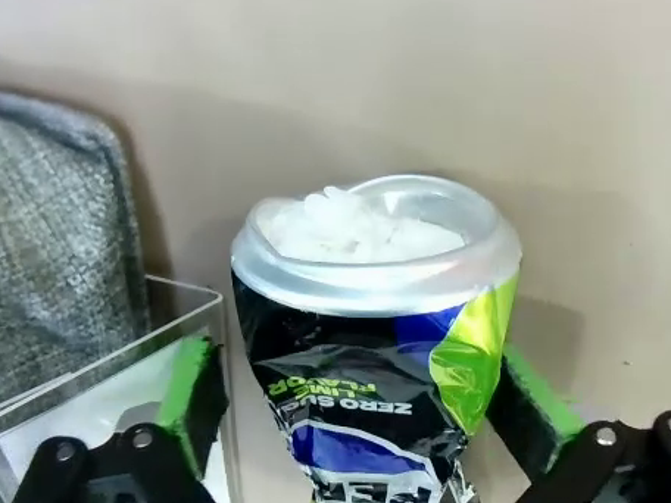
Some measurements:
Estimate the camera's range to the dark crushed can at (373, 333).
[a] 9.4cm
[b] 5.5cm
a
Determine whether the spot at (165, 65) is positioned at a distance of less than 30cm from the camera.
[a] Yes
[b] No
a
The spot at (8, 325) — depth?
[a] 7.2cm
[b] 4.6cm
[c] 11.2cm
c
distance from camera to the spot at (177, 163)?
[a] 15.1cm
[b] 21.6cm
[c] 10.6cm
a
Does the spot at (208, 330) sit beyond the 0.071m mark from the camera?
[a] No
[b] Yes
b
